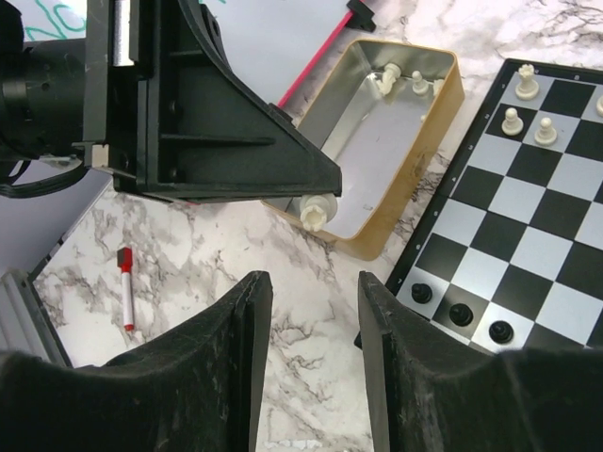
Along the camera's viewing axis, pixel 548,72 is 0.33 m out.
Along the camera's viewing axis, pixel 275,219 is 0.43 m out.
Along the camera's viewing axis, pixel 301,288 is 0.39 m out.
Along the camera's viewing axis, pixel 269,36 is 0.44 m out.
